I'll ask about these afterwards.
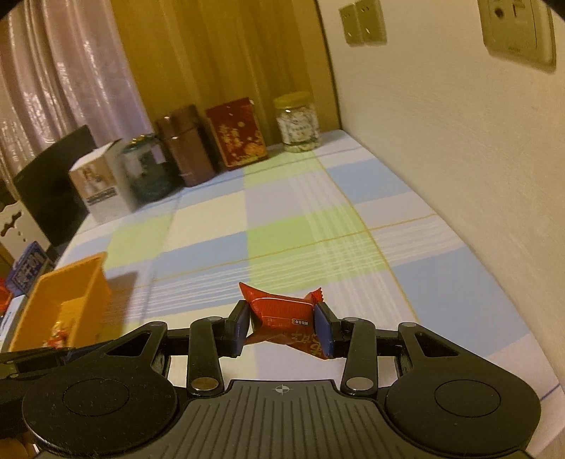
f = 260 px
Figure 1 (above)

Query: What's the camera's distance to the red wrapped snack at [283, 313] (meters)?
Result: The red wrapped snack at [283, 313] sits about 0.137 meters away.
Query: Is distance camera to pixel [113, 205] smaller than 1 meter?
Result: yes
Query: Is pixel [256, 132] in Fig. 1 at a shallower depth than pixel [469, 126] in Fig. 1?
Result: no
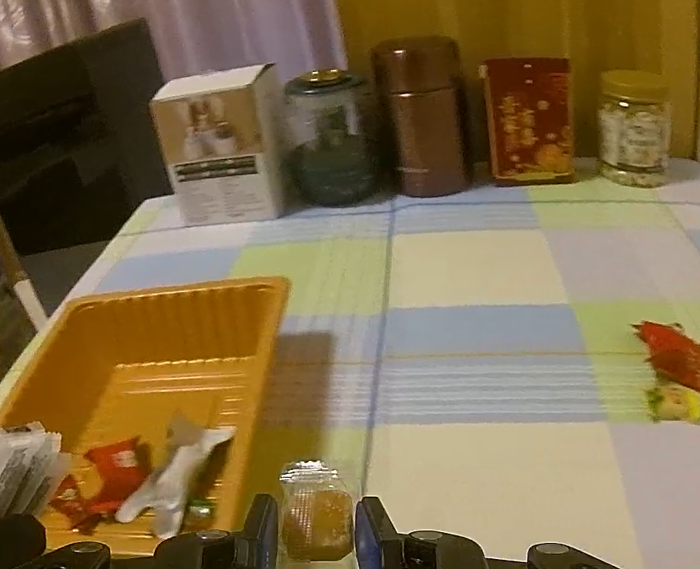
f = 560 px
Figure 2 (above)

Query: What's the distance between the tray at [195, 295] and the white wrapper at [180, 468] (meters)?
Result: About 0.169 meters, straight-line.
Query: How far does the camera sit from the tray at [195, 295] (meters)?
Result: It's roughly 0.483 meters from the lens.
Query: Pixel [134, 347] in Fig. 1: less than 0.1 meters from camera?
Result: yes
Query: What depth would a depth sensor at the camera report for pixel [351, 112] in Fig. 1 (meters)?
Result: Pixel [351, 112] in Fig. 1 sits about 0.587 meters away.
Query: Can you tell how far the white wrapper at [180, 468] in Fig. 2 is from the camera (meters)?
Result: 0.359 meters from the camera.
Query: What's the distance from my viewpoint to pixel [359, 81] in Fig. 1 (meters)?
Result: Roughly 0.473 meters.
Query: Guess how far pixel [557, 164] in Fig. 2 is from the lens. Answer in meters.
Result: Estimated at 0.696 meters.
